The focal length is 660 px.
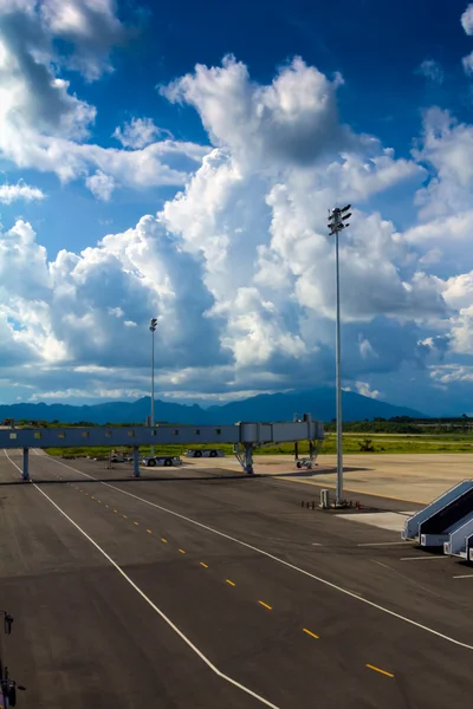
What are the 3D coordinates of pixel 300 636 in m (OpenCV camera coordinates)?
(2.20, 9.62, 22.44)

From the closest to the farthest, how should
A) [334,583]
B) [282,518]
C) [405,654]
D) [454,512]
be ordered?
[405,654] < [334,583] < [454,512] < [282,518]

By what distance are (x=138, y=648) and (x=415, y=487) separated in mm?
55349

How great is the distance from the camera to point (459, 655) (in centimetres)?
2092

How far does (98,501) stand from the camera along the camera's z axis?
61.6 meters

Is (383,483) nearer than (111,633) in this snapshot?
No

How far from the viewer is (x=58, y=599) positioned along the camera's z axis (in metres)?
27.4

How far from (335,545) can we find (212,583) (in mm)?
11865

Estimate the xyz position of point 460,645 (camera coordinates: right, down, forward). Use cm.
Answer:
(744, 968, 2184)

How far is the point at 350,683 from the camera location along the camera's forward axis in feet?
60.4

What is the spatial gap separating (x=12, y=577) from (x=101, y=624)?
9.67 m

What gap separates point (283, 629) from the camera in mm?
23250

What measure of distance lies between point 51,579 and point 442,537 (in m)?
22.1

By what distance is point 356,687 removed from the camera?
18.2 meters

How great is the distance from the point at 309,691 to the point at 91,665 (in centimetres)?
669

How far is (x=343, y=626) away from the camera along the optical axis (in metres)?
23.6

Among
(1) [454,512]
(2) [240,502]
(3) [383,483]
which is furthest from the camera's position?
(3) [383,483]

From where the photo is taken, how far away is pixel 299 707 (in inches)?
666

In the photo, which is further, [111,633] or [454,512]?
[454,512]

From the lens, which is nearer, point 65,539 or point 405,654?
point 405,654

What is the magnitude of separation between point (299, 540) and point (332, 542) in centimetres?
211

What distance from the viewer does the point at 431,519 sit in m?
39.8

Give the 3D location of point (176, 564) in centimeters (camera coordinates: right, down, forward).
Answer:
(-309, 1086, 3403)
